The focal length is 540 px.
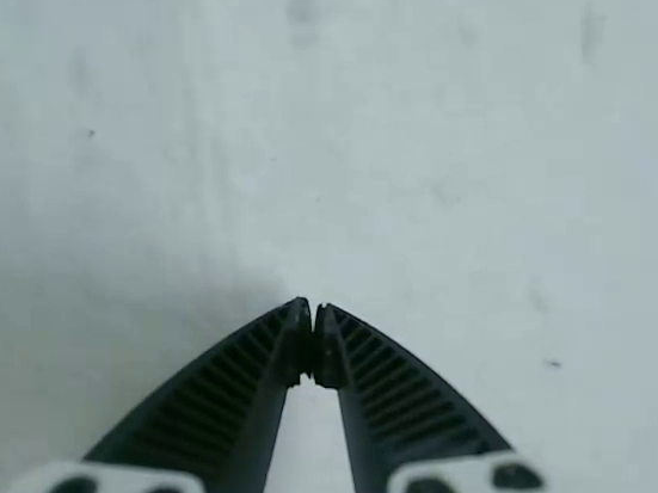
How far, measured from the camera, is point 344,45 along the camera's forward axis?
0.16 m

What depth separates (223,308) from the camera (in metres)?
0.15

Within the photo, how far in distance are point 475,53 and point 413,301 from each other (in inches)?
3.22

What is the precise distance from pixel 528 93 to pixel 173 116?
0.378 feet

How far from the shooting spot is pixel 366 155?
162 millimetres

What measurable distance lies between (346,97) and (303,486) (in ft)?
0.39

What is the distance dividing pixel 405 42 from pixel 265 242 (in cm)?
7.4

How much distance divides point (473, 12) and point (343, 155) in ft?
0.21

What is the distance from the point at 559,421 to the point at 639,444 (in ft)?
0.14

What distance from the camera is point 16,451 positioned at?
0.14 metres

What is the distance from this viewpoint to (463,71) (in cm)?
17.1

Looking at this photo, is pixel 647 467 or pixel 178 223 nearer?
pixel 178 223

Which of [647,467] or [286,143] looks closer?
[286,143]

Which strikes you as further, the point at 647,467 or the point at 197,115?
the point at 647,467

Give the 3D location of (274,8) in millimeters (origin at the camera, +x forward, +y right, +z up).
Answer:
(148, -15, 66)

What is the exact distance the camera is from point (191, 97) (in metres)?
0.14

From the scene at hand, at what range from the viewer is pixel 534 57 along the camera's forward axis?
0.18 metres

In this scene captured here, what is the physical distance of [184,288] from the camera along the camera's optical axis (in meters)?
0.15

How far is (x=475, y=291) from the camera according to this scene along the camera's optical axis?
0.596 ft

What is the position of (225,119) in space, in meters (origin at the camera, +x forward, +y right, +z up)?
(0.147, -0.028, 0.034)

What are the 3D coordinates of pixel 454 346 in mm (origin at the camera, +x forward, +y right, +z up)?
(181, 42, -33)
